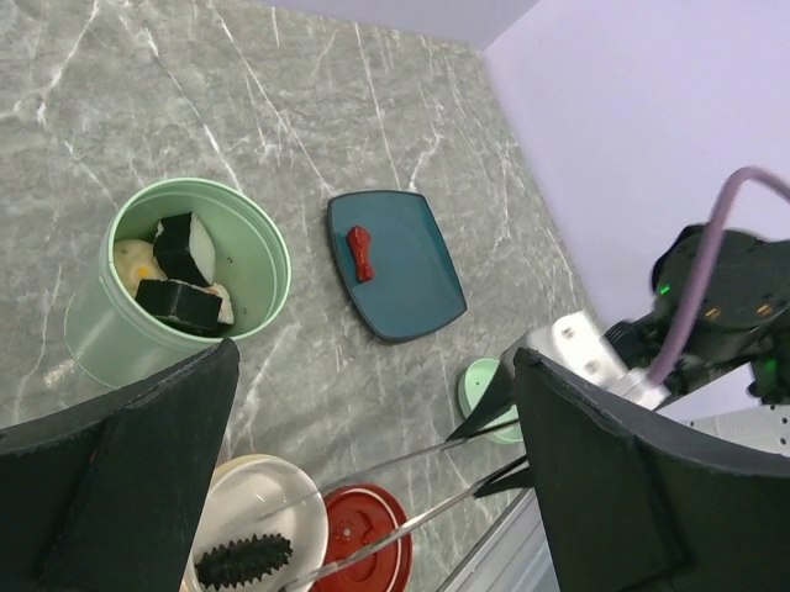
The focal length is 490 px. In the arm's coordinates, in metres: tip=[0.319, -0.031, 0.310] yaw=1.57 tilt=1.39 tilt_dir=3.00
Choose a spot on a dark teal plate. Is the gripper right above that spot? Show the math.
Dark teal plate: pixel (412, 299)
Where the gripper would land: (140, 458)
Offset right in the image: about 0.260 m
Offset up in the image: about 0.211 m
Image right, in the arm's axes = (cos(yaw), sin(yaw)) = (cos(1.57), sin(1.57)) = (0.001, 1.000)
Image up, in the arm's axes = (-sin(yaw), cos(yaw)) = (-1.000, 0.001)
Move = offset right * image right + offset up * image up = 0.260 * (0.001, 1.000) + 0.211 * (-1.000, 0.001) = (-0.211, 0.260) m
New position = tip + move = (0.319, -0.031) + (-0.211, 0.260) = (0.108, 0.229) m
Length of the move = sqrt((-0.211)^2 + 0.260^2) = 0.335 m
Lined up (within 0.02 m)? 0.335 >= 0.02, so no
